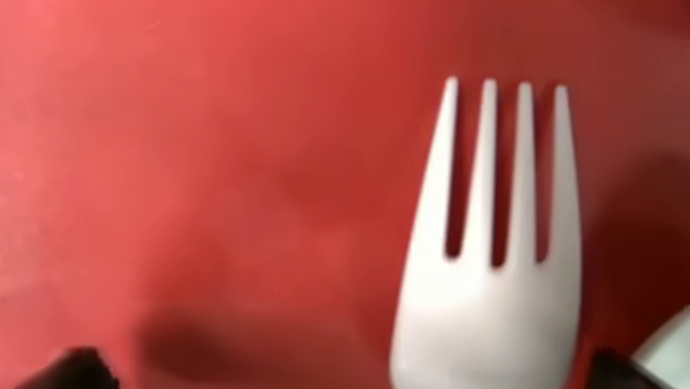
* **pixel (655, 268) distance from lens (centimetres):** 11
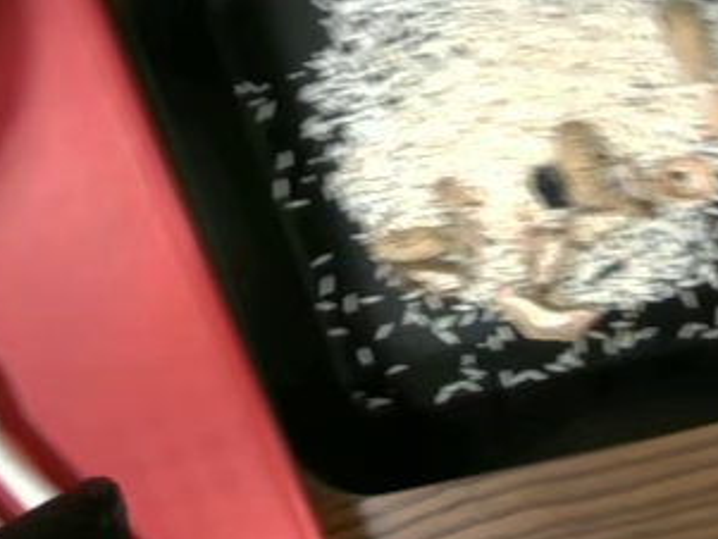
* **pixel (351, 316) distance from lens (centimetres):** 28
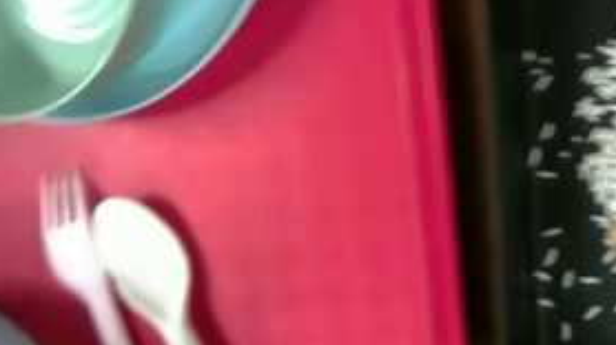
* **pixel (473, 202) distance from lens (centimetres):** 26
